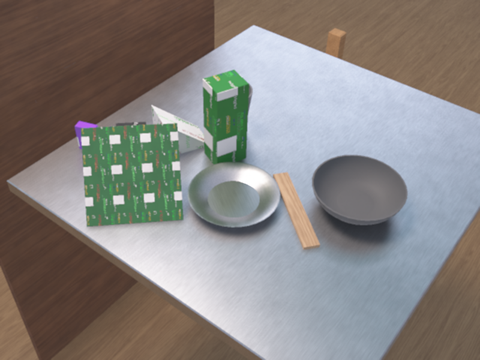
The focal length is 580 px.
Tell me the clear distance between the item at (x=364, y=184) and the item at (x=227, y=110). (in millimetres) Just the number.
149

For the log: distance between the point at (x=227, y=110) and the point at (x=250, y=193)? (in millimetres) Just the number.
159

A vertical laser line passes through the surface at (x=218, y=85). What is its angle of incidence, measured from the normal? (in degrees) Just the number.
0

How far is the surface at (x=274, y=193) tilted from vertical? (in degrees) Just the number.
66

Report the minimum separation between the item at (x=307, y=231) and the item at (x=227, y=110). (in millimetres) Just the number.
73

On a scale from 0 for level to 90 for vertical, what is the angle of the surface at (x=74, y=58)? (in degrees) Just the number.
90

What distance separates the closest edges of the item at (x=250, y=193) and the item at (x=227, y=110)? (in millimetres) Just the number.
6

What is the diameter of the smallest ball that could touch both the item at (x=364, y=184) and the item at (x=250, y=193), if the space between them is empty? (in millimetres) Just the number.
60

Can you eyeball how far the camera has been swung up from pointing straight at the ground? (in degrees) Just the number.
47

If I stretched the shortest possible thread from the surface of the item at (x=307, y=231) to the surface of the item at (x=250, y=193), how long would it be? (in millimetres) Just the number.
13

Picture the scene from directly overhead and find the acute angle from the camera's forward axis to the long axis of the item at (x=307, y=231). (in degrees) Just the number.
15

